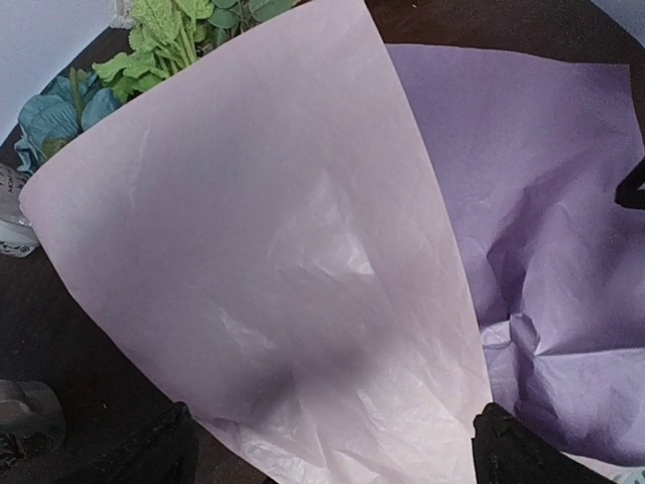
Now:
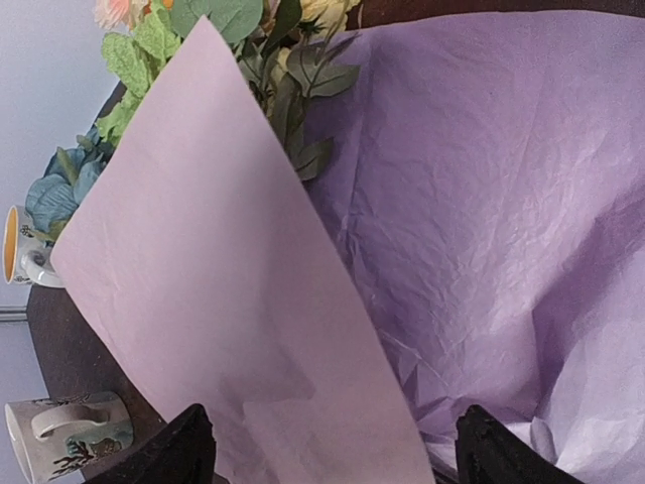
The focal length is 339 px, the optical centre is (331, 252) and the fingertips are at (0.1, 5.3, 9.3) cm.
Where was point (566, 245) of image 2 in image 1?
[504, 206]
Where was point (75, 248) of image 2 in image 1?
[81, 160]
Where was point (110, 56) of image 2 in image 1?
[139, 3]
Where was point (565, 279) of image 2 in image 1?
[507, 228]
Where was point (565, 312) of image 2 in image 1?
[514, 244]
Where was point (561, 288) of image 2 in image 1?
[506, 233]
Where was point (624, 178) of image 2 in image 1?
[542, 163]
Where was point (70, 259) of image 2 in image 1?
[65, 176]
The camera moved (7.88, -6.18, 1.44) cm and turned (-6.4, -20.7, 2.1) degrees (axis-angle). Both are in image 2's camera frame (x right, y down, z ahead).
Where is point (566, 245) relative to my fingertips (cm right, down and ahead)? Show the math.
Same point in image 1: (504, 206)
Lens distortion: significant, but it mostly cancels in the depth
With the camera's turn undone = (504, 206) rotated by (6.4, 20.7, -2.1) degrees = (710, 133)
Parallax in x = 710 - 566 = 144 px
Pixels from centre = 710 - 331 = 379 px
Depth = (focal length · move right - pixels from centre · move ahead) / parallax = (339 · 7.88 - 379 · 1.44) / 144 = (2671.32 - 545.76) / 144 = 2125.56 / 144 = 14.8 cm
Right of the camera ≈ 12.3 cm
Down from the camera ≈ -0.3 cm
From the fingertips = (right, down, depth) - fingertips = (12.3, -0.3, 14.8) - (0.1, 5.3, 9.3) = (12.2, -5.6, 5.5) cm
Between the fingers? no
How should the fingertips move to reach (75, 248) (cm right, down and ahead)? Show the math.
Same point in image 1: (81, 160)
Lens distortion: significant, but it mostly cancels in the depth
With the camera's turn undone = (81, 160) rotated by (6.4, 20.7, -2.1) degrees = (228, 143)
Parallax in x = 228 - 75 = 153 px
Pixels from centre = 228 - 331 = -103 px
Depth = (focal length · move right - pixels from centre · move ahead) / parallax = (339 · 7.88 - (-103) · 1.44) / 153 = (2671.32 - (-148.32)) / 153 = 2819.64 / 153 = 18.4 cm
Right of the camera ≈ -17.3 cm
Down from the camera ≈ -0.2 cm
From the fingertips = (right, down, depth) - fingertips = (-17.3, -0.2, 18.4) - (0.1, 5.3, 9.3) = (-17.4, -5.5, 9.1) cm
Between the fingers? no
